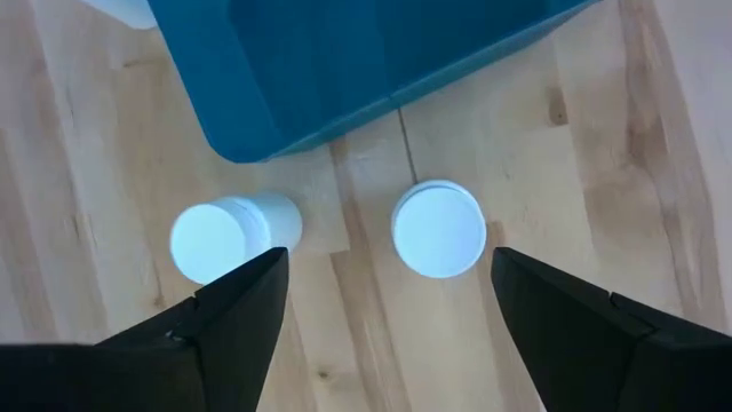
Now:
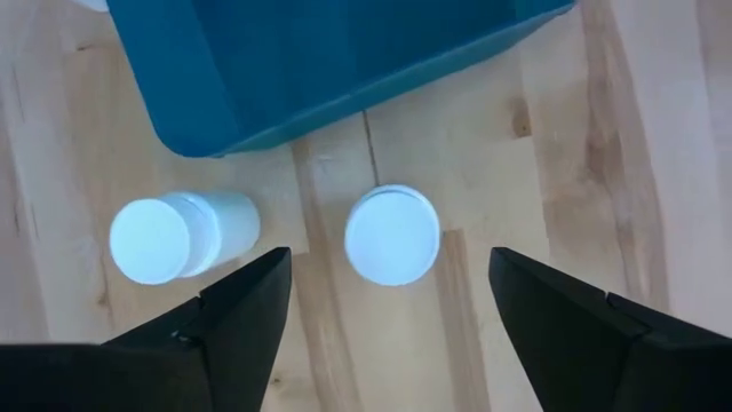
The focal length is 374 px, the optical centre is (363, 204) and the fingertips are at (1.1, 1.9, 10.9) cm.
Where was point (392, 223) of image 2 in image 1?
[440, 217]
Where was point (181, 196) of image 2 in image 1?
[232, 200]
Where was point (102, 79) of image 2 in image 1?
[148, 93]
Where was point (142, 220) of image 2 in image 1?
[200, 225]
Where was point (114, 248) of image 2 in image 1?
[175, 253]
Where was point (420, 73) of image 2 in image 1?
[452, 72]
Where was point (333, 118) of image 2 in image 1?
[368, 118]
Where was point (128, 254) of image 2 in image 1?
[189, 258]
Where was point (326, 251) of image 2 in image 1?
[367, 247]
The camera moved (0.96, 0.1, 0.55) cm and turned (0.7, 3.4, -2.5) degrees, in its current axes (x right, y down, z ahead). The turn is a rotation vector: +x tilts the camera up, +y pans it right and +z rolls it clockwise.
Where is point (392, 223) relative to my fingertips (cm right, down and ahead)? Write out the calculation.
Same point in image 1: (440, 217)
Lens distortion: small
With the camera's turn undone = (440, 217) rotated by (-0.7, -3.4, 2.5) degrees = (416, 224)
Disparity in x = 416 - 392 = 24 px
Pixels from centre = 416 - 363 = 53 px
Depth = (focal length * move right - pixels from centre * move ahead) / disparity = (374 * 0.96 - 53 * 0.55) / 24 = (359.04 - 29.15) / 24 = 329.89 / 24 = 13.7 cm
Right of the camera = (x - centre x) * depth / focal length = (392 - 363) * 13.7 / 374 = 1.1 cm
Down from the camera = (y - centre y) * depth / focal length = (223 - 204) * 13.7 / 374 = 0.7 cm
Offset = (right, down, depth) - fingertips = (1.1, 0.7, 13.7) - (1.1, 1.9, 10.9) = (0.0, -1.2, 2.8) cm
If I closed now, would that point be between the fingertips? no
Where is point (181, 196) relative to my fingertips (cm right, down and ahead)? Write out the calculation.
Same point in image 1: (232, 200)
Lens distortion: small
With the camera's turn undone = (232, 200) rotated by (-0.7, -3.4, 2.5) degrees = (207, 198)
Disparity in x = 207 - 181 = 26 px
Pixels from centre = 207 - 363 = -156 px
Depth = (focal length * move right - pixels from centre * move ahead) / disparity = (374 * 0.96 - (-156) * 0.55) / 26 = (359.04 - (-85.8)) / 26 = 444.84 / 26 = 17.1 cm
Right of the camera = (x - centre x) * depth / focal length = (181 - 363) * 17.1 / 374 = -8.3 cm
Down from the camera = (y - centre y) * depth / focal length = (196 - 204) * 17.1 / 374 = -0.4 cm
Offset = (right, down, depth) - fingertips = (-8.3, -0.4, 17.1) - (1.1, 1.9, 10.9) = (-9.4, -2.3, 6.2) cm
If I closed now, would that point be between the fingertips? no
